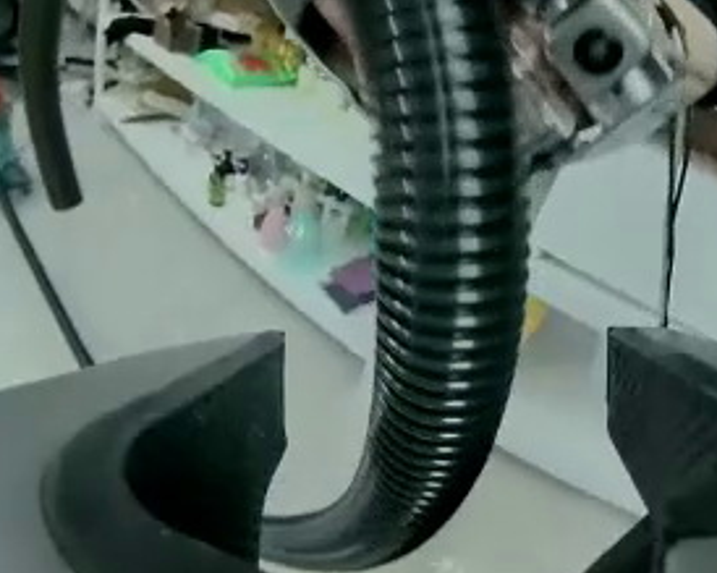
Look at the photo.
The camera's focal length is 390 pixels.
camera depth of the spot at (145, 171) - 179.5 cm
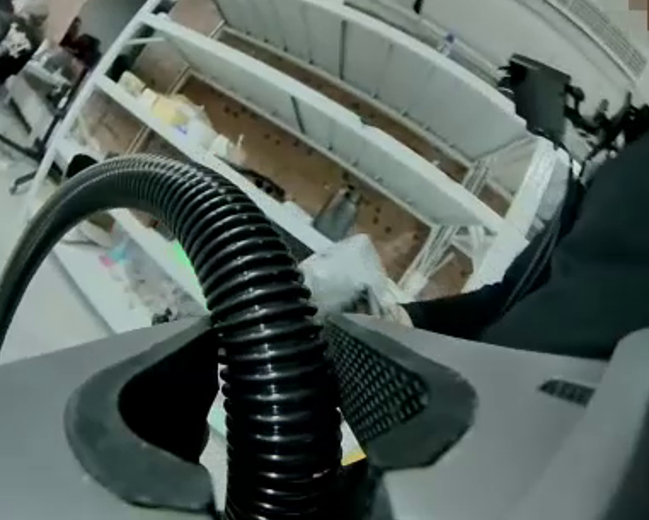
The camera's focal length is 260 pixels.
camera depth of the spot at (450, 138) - 134.3 cm
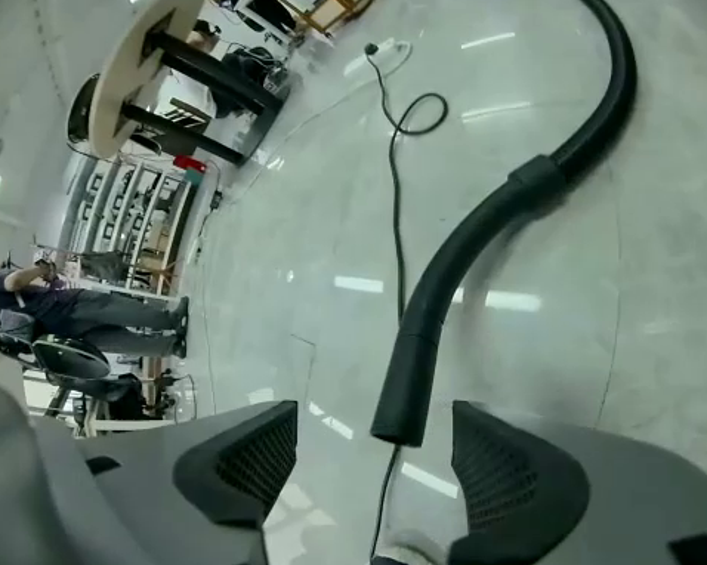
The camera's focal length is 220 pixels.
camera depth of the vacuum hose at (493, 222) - 19.1 cm
